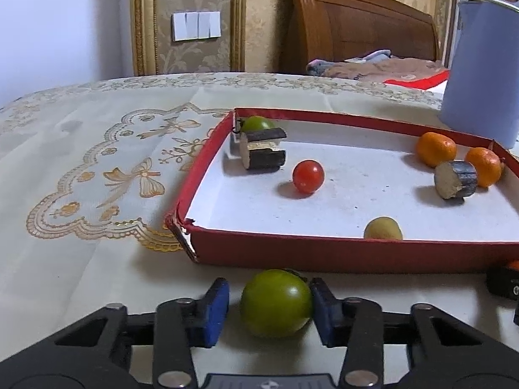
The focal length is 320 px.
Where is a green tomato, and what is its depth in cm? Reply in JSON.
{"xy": [275, 303], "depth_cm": 13.0}
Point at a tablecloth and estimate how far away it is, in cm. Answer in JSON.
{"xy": [60, 232], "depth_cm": 20.3}
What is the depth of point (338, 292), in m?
0.174
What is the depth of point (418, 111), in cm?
49.4
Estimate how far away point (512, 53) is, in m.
0.331
